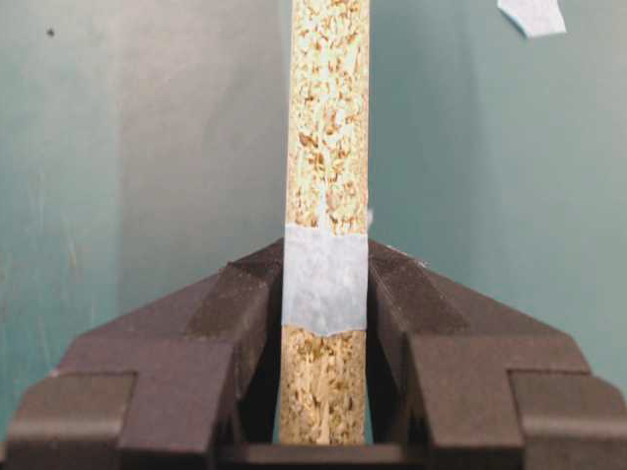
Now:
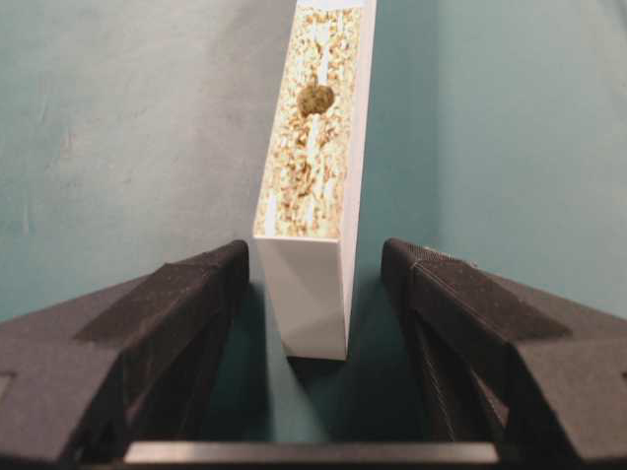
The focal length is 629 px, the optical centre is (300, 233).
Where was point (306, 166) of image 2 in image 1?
moved
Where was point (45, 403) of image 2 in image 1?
on the gripper
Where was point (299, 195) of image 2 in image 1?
moved
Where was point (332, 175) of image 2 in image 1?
moved
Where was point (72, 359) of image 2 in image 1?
on the gripper
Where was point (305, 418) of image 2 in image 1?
out of view
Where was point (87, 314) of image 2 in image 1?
on the gripper
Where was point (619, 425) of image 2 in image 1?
on the gripper
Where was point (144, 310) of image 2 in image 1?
on the gripper
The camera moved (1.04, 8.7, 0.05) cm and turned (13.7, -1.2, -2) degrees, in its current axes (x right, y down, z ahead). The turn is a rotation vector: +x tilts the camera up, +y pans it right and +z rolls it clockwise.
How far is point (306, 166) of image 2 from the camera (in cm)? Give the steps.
Same point in image 1: it moved, so can't triangulate
Depth ≈ 11.7 cm
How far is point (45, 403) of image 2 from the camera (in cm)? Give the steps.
Same point in image 1: it moves with the camera, so can't triangulate
Depth ≈ 6.8 cm
